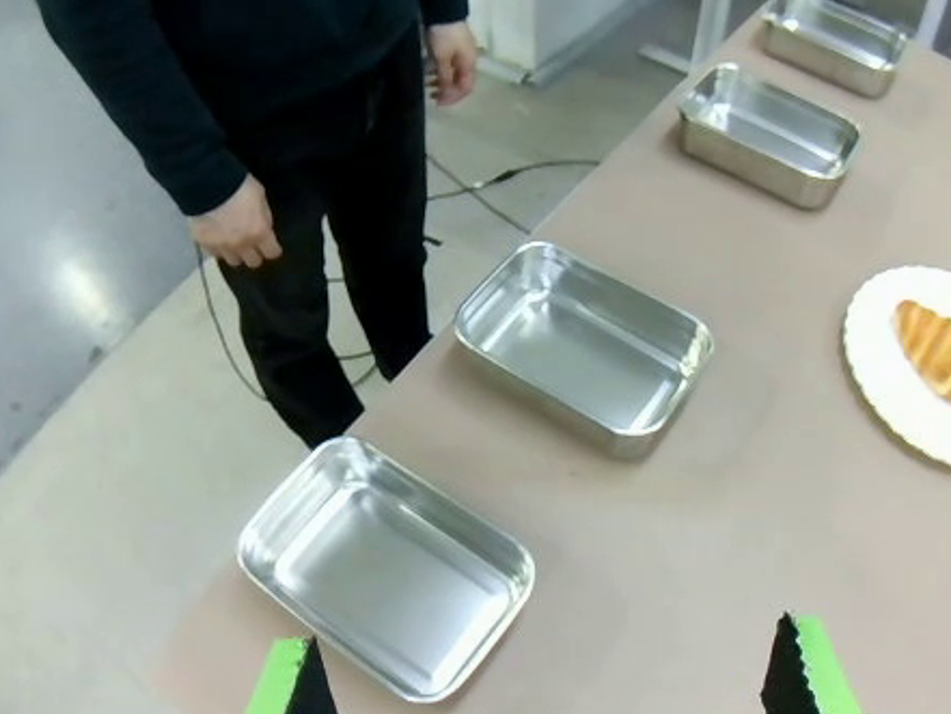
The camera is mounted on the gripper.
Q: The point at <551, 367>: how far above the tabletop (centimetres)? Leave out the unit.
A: 0.0
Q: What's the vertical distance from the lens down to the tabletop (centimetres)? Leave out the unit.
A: 53.5
